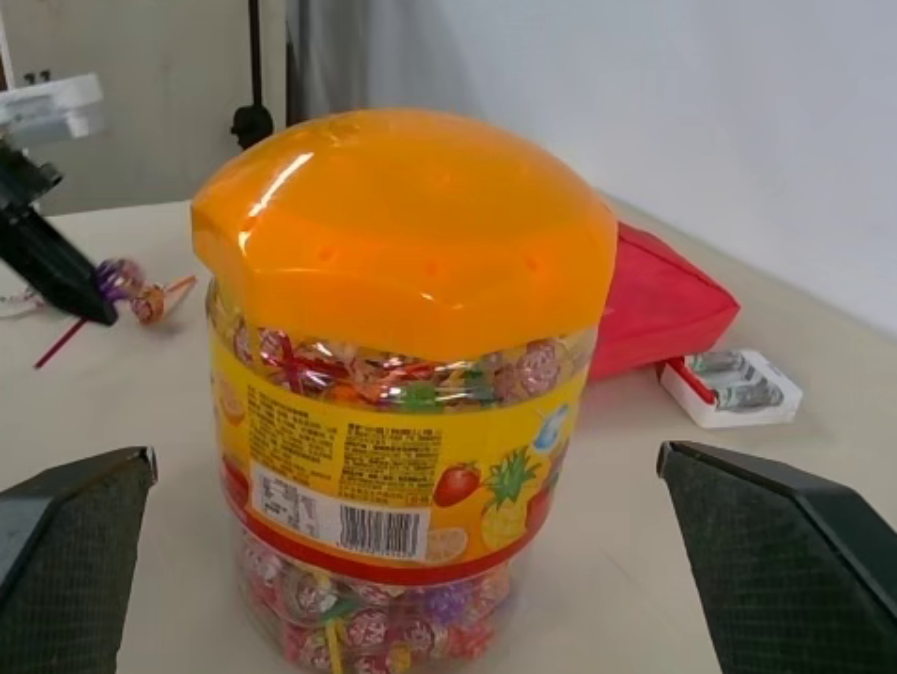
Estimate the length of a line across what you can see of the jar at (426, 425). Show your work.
Physical span ~ 22.6 cm
Endpoints: (391, 112), (454, 665)
Span in the image = sqrt((454 - 391)**2 + (665 - 112)**2) = 557 px
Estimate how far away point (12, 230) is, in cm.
38.4
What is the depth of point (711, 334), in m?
0.533
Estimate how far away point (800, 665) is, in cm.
7.1
